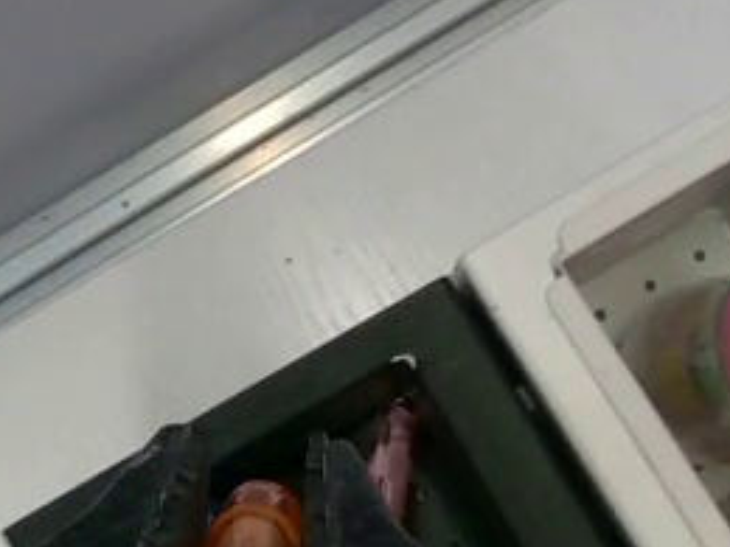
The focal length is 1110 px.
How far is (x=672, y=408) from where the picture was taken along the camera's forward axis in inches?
10.59

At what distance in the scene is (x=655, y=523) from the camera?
0.712ft

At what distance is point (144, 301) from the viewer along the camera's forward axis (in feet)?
1.19

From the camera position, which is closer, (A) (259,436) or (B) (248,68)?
(A) (259,436)

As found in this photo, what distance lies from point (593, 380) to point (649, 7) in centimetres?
19.5

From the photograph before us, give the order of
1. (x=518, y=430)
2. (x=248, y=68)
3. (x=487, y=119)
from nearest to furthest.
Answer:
(x=518, y=430) → (x=487, y=119) → (x=248, y=68)

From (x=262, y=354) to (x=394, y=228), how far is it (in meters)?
0.06

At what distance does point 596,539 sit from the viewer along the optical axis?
0.22 m

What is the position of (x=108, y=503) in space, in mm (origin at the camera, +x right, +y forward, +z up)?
(-27, 112, -24)

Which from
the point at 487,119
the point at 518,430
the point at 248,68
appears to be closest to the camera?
the point at 518,430

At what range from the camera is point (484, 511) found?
23.1 cm

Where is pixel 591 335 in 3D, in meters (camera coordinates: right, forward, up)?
(0.045, 0.225, -0.013)

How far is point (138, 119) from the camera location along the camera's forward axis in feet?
1.28

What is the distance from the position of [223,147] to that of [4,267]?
0.291ft

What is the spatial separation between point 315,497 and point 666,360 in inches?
7.05

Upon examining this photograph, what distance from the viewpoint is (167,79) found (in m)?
0.38

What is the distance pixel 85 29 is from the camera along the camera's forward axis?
1.057 ft

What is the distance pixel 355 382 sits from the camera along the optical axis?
8.88 inches

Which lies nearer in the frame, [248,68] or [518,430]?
[518,430]

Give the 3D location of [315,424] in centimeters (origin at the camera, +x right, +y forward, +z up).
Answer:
(-1.1, 23.6, -3.3)

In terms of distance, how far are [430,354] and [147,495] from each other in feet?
0.39

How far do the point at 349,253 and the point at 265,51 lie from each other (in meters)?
0.08
